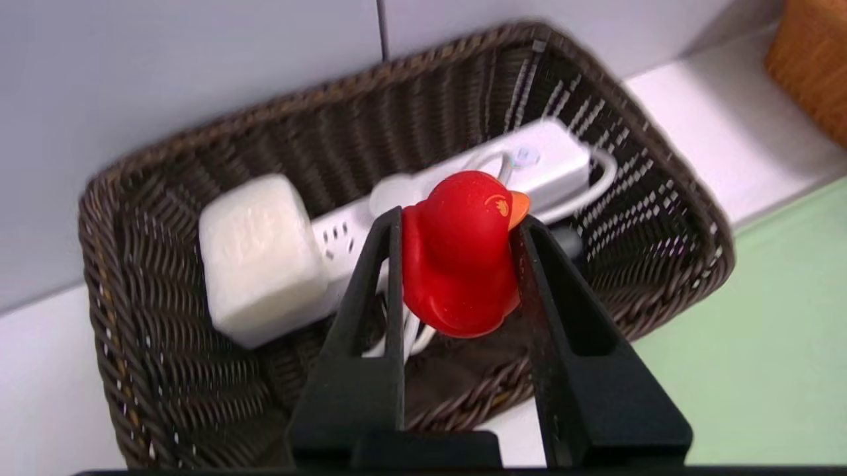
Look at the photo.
From the camera's view, would pushing the white soap bar on its right side make it slide toward the white power strip?
1: yes
2: no
2
Would pushing the white soap bar toward the white power strip send it rightward in this image?
1: no
2: yes
2
If you pan a magnifier upward starting at the photo's bottom edge, which of the white power strip or the red duck does it pass over first?
1: the red duck
2: the white power strip
1
Which side of centre would the brown basket at (x=201, y=395) appear on in a copy of this photo wrongly mirrored left-to-right twice, right or left?
1: left
2: right
1
